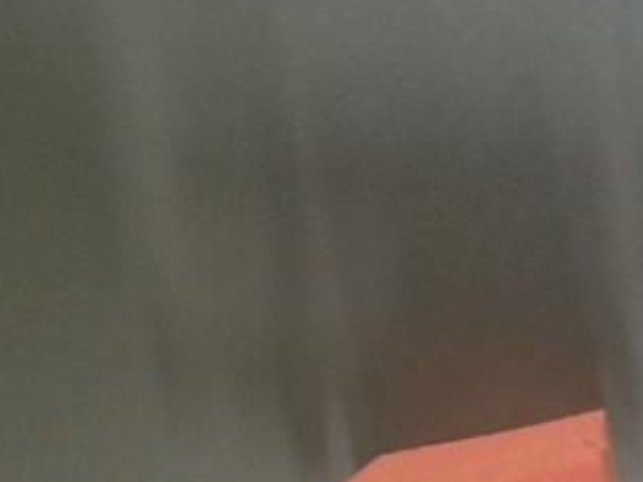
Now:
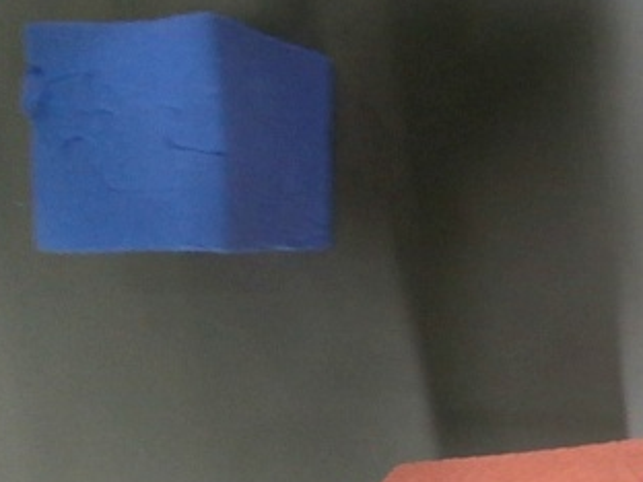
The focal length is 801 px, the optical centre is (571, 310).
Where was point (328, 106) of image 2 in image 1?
out of view
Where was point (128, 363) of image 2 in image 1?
out of view
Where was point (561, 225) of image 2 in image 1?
out of view
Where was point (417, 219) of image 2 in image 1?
out of view
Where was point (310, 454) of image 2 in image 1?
out of view
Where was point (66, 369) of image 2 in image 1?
out of view
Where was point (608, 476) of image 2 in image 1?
moved
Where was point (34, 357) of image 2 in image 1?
out of view
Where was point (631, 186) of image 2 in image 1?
out of view
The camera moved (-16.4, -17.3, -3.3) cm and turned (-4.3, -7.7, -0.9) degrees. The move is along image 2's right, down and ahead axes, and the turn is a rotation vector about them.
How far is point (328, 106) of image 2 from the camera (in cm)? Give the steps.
Match in image 1: out of view, so can't triangulate
Estimated depth ≈ 25.5 cm
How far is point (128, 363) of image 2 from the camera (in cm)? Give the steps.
Match in image 1: out of view, so can't triangulate
Estimated depth ≈ 28.1 cm
